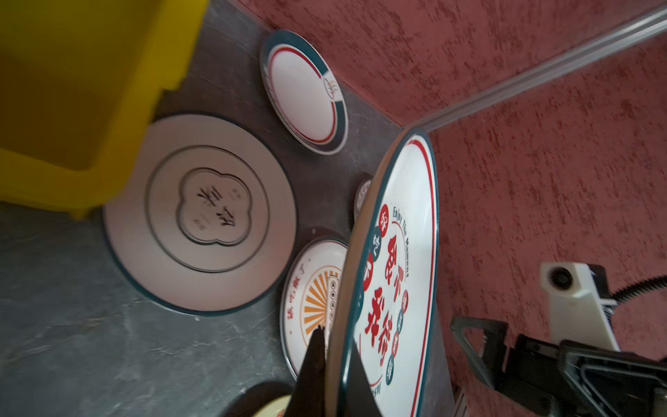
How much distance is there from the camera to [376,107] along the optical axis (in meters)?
0.65

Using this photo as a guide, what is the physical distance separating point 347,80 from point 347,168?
21.5cm

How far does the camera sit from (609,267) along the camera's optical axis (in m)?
0.50

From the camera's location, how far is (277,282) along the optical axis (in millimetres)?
252

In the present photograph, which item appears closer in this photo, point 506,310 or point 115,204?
point 115,204

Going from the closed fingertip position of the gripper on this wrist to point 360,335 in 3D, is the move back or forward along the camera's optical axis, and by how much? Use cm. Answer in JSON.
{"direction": "forward", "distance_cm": 2.7}

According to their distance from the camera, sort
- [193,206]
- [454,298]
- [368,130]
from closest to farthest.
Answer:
[193,206] → [368,130] → [454,298]

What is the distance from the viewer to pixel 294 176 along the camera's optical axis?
1.087 feet

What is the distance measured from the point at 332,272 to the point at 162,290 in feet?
0.70

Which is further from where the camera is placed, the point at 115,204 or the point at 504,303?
the point at 504,303

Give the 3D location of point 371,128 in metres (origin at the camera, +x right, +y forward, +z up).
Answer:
(0.096, 0.551, 0.173)

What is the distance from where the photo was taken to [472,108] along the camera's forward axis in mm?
671

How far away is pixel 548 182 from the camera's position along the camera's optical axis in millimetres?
571

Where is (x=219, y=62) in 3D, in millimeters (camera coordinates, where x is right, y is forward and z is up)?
(-131, 275, 159)

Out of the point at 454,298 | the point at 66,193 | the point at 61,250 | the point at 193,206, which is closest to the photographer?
the point at 66,193

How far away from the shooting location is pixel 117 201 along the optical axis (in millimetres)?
175

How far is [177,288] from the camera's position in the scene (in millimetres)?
188

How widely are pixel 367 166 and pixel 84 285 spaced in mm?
438

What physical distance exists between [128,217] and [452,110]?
779 mm

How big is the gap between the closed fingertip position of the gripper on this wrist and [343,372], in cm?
3.1

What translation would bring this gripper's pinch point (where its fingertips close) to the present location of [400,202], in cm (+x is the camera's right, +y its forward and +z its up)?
(4.8, 6.6, 5.4)

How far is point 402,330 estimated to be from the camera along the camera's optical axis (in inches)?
7.59

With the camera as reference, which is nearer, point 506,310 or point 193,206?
point 193,206

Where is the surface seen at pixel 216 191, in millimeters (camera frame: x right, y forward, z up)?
(-114, 234, 14)

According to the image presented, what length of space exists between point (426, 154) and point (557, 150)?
0.64 metres

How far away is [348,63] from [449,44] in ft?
0.66

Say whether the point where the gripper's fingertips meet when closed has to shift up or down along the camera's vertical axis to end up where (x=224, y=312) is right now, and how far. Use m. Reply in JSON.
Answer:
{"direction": "down", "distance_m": 0.036}
